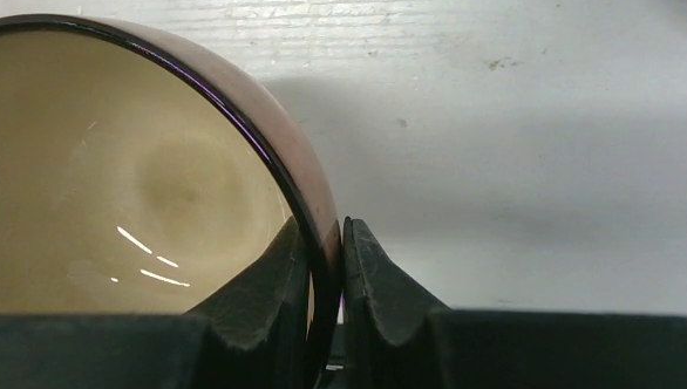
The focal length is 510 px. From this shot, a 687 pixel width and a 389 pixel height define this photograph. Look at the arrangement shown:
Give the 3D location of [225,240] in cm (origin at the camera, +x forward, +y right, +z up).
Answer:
(18.0, -4.2, -1.6)

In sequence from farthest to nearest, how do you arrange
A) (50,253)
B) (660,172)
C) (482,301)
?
(482,301)
(660,172)
(50,253)

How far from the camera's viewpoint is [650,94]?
0.20m

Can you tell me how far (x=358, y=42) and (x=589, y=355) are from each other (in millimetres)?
193

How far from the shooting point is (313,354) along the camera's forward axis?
11.6 centimetres

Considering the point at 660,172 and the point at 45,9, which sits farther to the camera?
the point at 45,9

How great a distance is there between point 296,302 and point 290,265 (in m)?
0.01

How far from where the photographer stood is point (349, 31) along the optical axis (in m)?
0.21

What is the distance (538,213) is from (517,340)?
194 mm

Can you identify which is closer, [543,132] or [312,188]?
[312,188]

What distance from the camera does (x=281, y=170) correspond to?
105mm

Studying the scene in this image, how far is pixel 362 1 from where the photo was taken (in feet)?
0.68

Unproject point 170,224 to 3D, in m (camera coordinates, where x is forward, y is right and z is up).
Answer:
(0.182, -0.062, -0.011)

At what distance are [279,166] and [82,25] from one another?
0.175 ft

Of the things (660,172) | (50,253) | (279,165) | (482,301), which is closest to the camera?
(279,165)

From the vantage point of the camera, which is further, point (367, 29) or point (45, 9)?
point (45, 9)

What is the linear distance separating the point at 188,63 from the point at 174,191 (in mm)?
84

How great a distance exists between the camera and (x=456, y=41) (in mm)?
204

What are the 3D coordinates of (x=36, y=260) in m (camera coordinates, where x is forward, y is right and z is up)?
(0.165, -0.100, -0.022)

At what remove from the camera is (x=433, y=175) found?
21.8cm

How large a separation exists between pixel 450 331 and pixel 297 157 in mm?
84

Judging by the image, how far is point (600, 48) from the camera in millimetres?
195

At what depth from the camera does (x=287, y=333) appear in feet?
0.26
